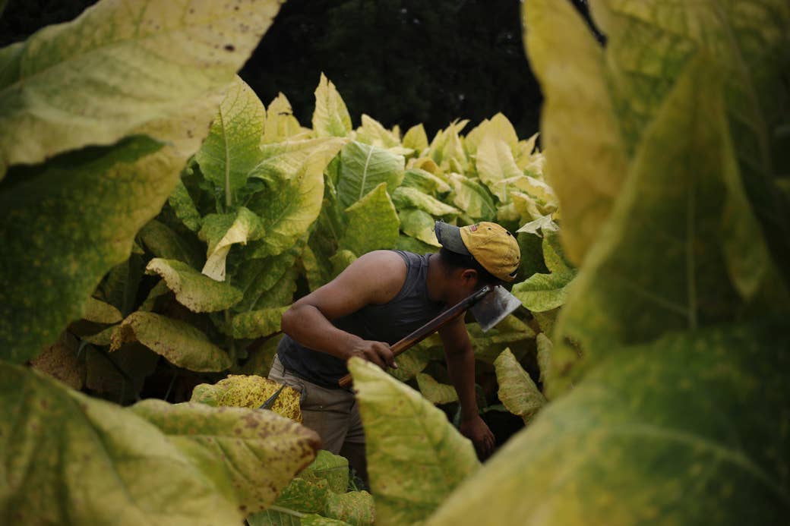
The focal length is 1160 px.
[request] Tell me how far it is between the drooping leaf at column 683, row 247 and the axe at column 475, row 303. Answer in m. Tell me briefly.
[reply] I get 1.85 metres.
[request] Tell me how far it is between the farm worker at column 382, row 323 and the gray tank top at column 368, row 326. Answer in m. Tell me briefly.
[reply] I get 0.05 metres.
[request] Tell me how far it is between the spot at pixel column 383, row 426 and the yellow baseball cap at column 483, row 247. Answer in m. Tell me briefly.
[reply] I get 1.71 metres.
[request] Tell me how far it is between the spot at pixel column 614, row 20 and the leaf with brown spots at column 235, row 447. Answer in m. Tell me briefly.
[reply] I get 0.82 metres.
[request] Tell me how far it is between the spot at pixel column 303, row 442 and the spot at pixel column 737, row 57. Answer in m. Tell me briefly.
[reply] I get 0.83 metres.
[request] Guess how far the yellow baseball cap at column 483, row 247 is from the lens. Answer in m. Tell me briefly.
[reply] That's 3.37 metres.
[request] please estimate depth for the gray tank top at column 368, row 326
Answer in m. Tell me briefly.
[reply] Roughly 3.40 metres.
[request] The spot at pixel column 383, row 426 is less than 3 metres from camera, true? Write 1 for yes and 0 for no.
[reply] 1
